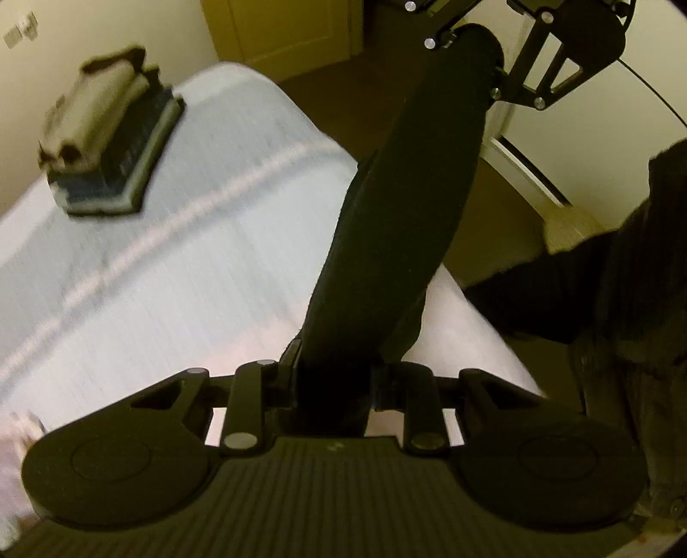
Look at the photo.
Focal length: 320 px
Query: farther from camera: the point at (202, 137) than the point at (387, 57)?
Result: No.
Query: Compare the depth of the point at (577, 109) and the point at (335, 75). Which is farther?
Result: The point at (335, 75).
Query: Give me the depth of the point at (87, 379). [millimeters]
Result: ~423 mm.
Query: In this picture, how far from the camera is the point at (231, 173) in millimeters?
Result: ~564 mm.
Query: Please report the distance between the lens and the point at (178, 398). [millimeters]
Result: ~76 mm.
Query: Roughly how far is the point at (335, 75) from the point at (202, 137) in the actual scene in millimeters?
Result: ~1338 mm.
